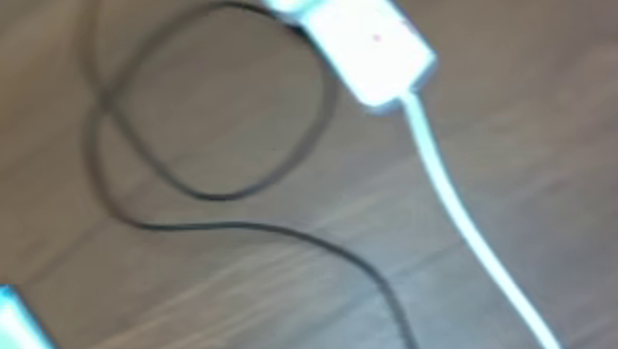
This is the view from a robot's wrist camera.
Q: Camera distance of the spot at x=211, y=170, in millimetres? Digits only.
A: 588
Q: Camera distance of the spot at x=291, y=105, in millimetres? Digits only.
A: 589
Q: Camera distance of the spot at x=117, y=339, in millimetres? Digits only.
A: 559
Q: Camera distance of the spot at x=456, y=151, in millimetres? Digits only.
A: 542
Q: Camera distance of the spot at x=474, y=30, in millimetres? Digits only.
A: 571
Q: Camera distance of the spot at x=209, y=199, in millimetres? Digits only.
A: 580
